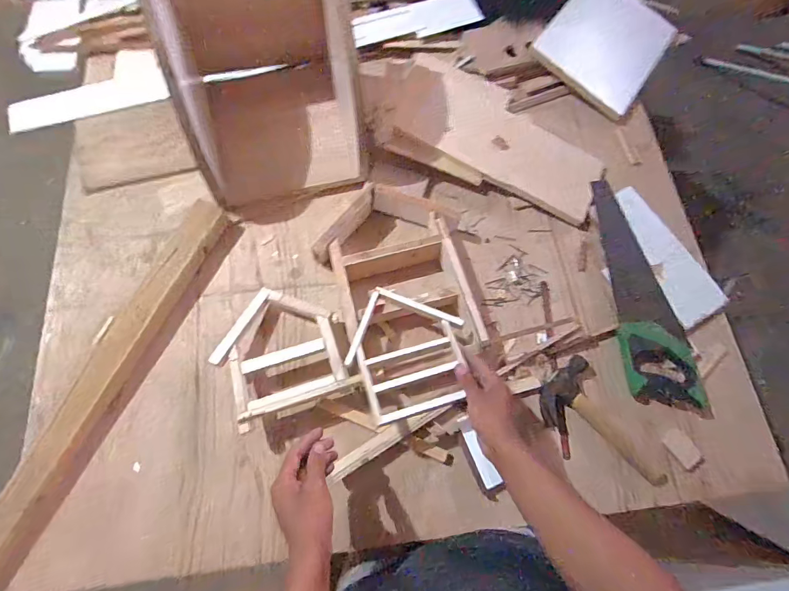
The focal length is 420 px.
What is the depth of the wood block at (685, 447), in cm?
68.6
